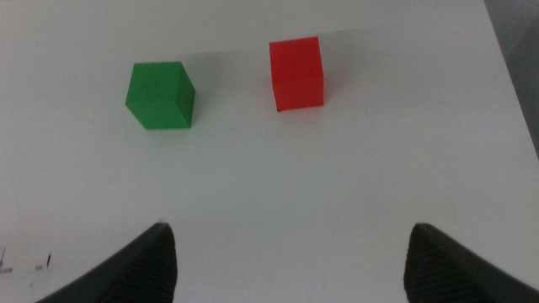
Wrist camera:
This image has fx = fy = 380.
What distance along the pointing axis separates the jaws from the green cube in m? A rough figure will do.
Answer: 0.27
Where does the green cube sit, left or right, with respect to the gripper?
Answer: left
